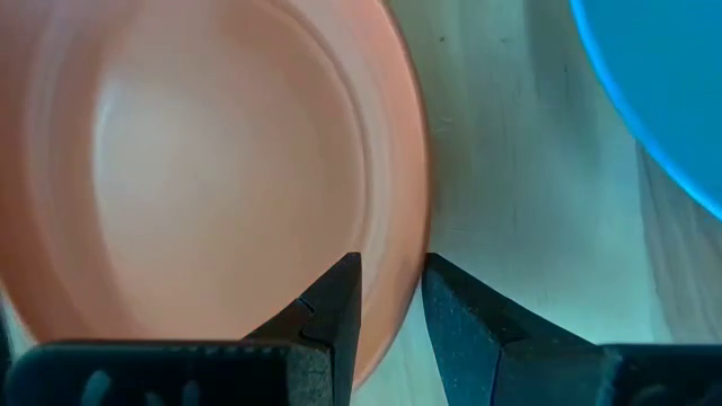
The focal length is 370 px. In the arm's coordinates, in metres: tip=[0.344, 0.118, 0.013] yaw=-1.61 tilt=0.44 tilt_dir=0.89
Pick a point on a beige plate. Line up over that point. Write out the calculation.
Beige plate: pixel (214, 162)
Spot straight below the gripper: (401, 266)
Error right in the picture: about -0.078 m
Error up in the picture: about 0.034 m
Picture right, in the arm's axes = (cos(yaw), sin(yaw)) = (cos(-1.61), sin(-1.61)) = (-0.039, -0.999)
Picture up, in the arm's axes = (-sin(yaw), cos(yaw)) = (0.999, -0.039)
Move = error right * picture right + error up * picture up = -0.078 * (-0.039, -0.999) + 0.034 * (0.999, -0.039) = (0.037, 0.077) m
Goal = tip + move = (0.344, 0.118) + (0.037, 0.077) = (0.381, 0.195) m
Length of the move = sqrt(0.037^2 + 0.077^2) = 0.085 m
Lined up before moving (within 0.02 m)? 0.085 >= 0.02, so no
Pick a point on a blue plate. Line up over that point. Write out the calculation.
Blue plate: pixel (650, 38)
Spot straight below the gripper: (401, 266)
Error right in the picture: about 0.062 m
Error up in the picture: about 0.060 m
Picture right, in the arm's axes = (cos(yaw), sin(yaw)) = (cos(-1.61), sin(-1.61)) = (-0.039, -0.999)
Picture up, in the arm's axes = (-sin(yaw), cos(yaw)) = (0.999, -0.039)
Move = error right * picture right + error up * picture up = 0.062 * (-0.039, -0.999) + 0.060 * (0.999, -0.039) = (0.058, -0.064) m
Goal = tip + move = (0.344, 0.118) + (0.058, -0.064) = (0.402, 0.054) m
Length of the move = sqrt(0.058^2 + (-0.064)^2) = 0.086 m
Lined up before moving (within 0.02 m)? 0.086 >= 0.02, so no
